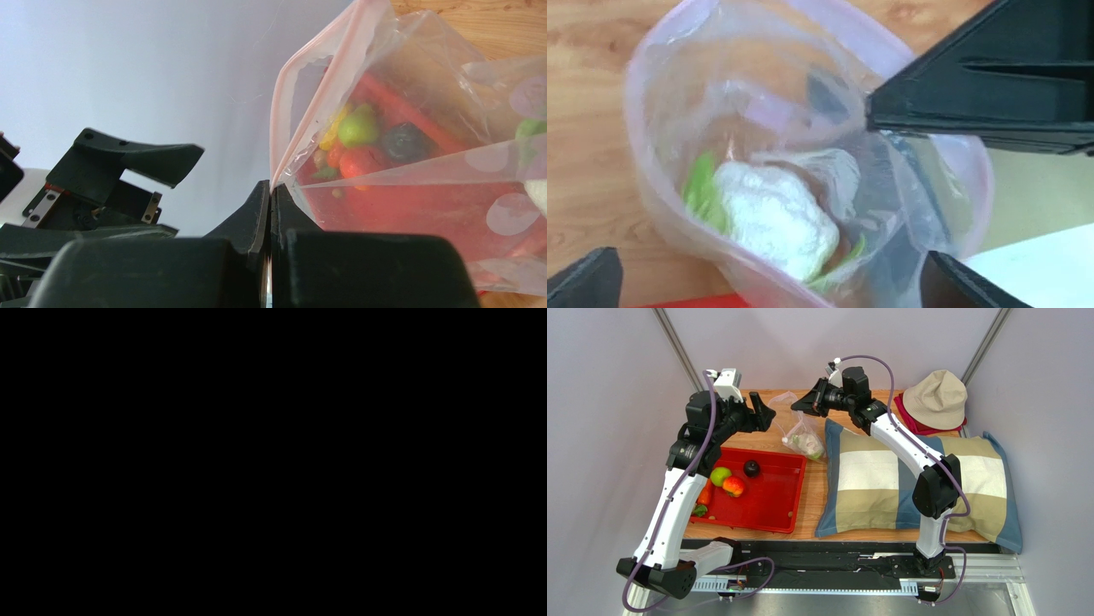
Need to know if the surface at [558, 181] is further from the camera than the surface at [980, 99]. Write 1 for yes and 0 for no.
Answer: 1
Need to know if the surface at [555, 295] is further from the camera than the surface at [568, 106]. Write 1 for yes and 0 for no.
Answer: 0
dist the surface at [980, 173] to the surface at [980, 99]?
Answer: 3.4 cm
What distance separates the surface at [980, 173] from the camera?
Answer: 24.3 cm
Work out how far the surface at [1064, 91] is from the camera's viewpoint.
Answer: 22.4 cm
